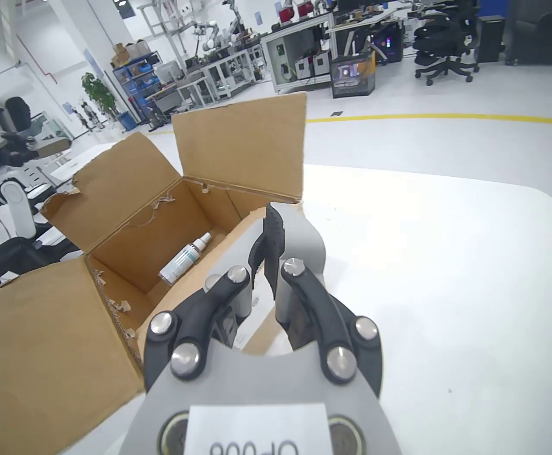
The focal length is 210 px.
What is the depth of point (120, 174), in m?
0.375
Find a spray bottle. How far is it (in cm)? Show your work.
Location: (184, 258)
Opposite edges: (164, 280), (210, 234)
Apparent size = sqrt((210 - 164)**2 + (280 - 234)**2) = 65 px
Real size ~ 13.4 cm
Depth = focal length * real size / apparent size = 210 * 13.4 / 65 = 43.3 cm
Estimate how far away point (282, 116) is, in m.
0.254
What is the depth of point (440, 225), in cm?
34.9
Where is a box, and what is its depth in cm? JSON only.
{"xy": [107, 223], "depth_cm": 36.9}
